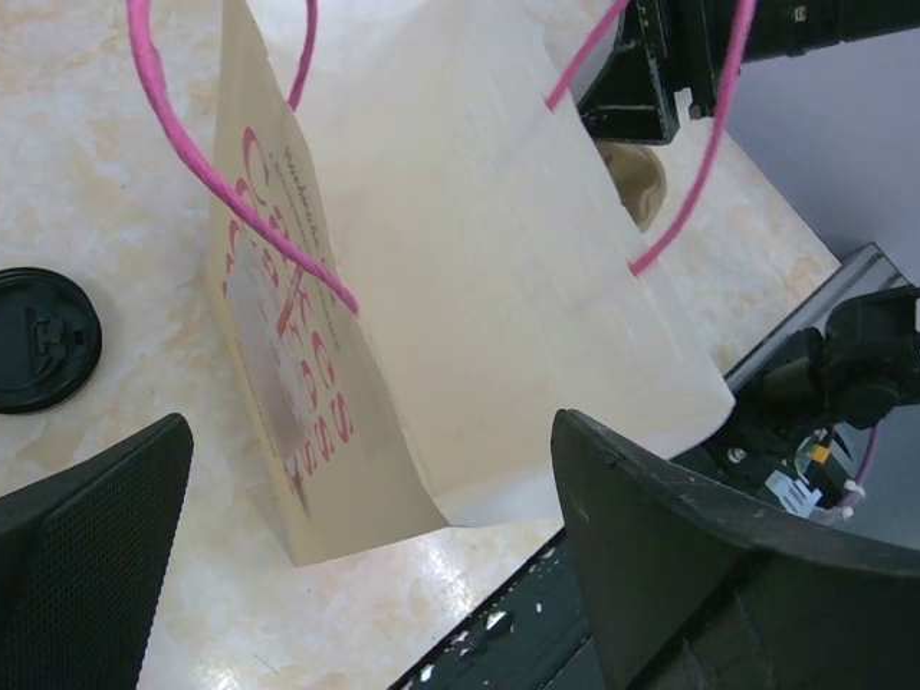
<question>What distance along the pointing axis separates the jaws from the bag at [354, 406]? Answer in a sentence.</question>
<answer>The along-axis distance from the fingertips to the bag works out to 3.8 centimeters.</answer>
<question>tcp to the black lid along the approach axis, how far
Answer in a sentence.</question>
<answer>The fingertips would come level with the black lid after a forward move of 17.4 centimeters.</answer>
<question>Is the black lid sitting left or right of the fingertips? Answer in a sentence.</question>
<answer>To line up with the black lid, the gripper must shift left.</answer>
